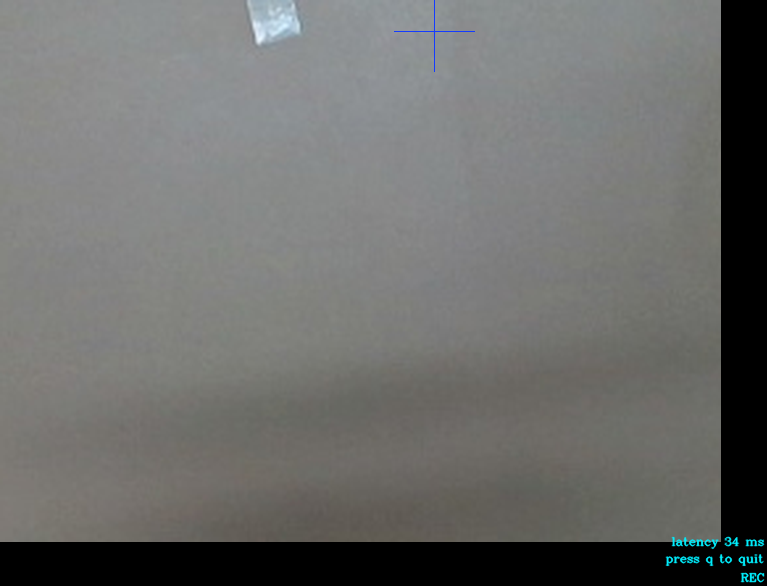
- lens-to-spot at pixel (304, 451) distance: 565 mm.
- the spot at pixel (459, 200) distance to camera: 552 mm.
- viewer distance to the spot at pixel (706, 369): 562 mm.
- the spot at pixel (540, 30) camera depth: 543 mm.
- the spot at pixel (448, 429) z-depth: 564 mm.
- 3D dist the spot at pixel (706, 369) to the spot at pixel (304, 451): 220 mm.
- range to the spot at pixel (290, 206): 552 mm.
